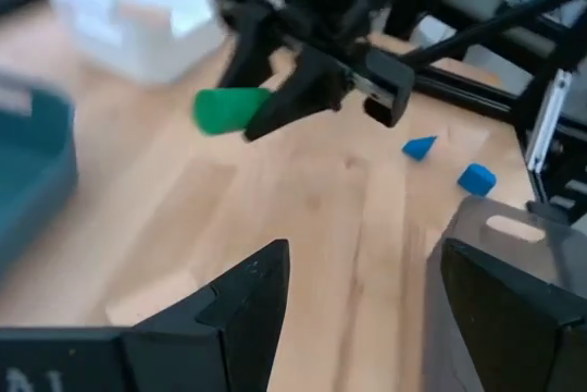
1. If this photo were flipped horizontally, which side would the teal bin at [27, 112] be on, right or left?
right
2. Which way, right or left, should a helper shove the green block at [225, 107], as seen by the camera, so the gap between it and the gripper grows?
left
